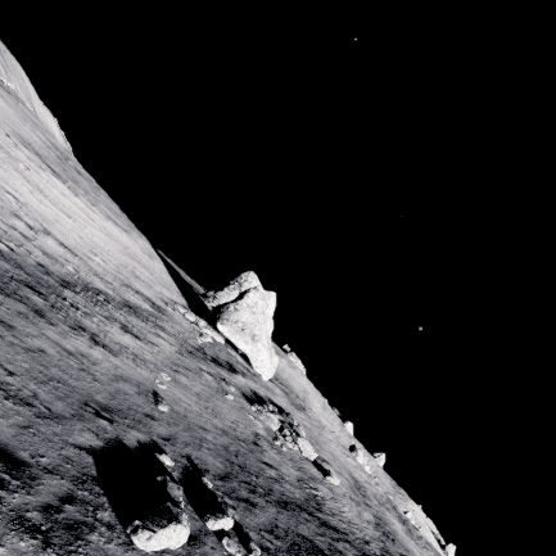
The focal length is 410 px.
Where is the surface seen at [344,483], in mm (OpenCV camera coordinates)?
(3778, 11951, 23217)

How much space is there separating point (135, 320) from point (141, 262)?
13400mm

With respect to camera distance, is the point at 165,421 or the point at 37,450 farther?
the point at 165,421

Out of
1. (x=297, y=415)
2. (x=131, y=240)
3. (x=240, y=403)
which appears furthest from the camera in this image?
(x=131, y=240)

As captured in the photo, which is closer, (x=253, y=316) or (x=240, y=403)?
(x=240, y=403)

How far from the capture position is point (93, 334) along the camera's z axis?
1522 centimetres

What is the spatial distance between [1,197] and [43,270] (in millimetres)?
6488

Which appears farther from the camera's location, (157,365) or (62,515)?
(157,365)

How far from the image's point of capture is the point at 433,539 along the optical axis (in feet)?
258

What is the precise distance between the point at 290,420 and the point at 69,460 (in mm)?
18299

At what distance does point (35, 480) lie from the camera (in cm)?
651

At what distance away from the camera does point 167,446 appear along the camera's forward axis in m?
11.7

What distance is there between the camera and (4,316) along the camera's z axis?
37.0 feet

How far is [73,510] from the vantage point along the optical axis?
658 centimetres

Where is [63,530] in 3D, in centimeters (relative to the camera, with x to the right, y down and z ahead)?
(-355, 419, 598)

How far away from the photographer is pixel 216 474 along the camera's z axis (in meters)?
12.4

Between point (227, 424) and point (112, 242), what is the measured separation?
1914 cm

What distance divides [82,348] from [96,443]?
5.27m

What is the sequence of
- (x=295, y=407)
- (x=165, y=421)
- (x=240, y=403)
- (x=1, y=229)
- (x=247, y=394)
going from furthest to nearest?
1. (x=295, y=407)
2. (x=247, y=394)
3. (x=240, y=403)
4. (x=1, y=229)
5. (x=165, y=421)

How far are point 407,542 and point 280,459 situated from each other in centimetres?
1259

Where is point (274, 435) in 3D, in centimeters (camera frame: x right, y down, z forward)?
(-26, 827, 2069)

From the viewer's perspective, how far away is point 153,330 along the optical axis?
21.5 m

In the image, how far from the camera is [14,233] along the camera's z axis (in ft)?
58.8
